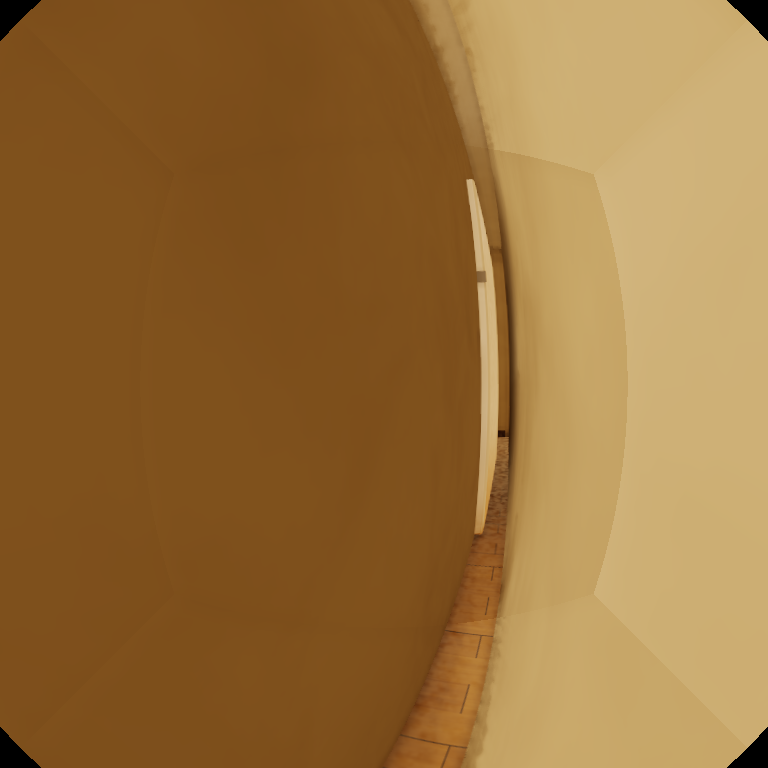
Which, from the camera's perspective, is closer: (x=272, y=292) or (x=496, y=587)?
(x=272, y=292)

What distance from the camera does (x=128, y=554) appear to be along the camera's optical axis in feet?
0.297

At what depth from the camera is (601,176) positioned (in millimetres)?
100

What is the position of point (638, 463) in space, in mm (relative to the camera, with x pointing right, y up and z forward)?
(102, -32, 92)

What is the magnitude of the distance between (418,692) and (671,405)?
1.115 m

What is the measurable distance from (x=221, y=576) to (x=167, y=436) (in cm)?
9.0

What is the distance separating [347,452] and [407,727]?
972mm

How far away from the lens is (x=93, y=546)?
75mm

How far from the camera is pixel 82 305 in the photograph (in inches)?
3.10

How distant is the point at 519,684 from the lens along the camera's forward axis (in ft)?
0.652

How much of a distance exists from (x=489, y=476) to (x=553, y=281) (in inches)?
76.89

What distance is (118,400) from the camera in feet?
0.319

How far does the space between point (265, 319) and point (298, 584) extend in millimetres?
201

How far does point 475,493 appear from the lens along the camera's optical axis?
157.5cm

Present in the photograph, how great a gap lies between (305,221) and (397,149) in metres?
0.354

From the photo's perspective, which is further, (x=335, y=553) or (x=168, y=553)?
(x=335, y=553)

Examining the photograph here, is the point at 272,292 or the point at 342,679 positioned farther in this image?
the point at 342,679

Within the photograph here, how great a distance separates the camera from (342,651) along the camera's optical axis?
255mm

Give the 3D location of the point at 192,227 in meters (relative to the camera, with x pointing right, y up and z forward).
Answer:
(-0.100, 0.082, 0.127)

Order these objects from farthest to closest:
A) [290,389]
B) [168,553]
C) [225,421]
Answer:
[290,389], [225,421], [168,553]

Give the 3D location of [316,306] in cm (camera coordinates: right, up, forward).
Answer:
(-5.4, 6.2, 23.9)

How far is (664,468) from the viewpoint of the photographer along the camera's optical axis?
0.231ft

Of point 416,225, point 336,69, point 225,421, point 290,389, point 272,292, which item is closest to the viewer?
point 225,421
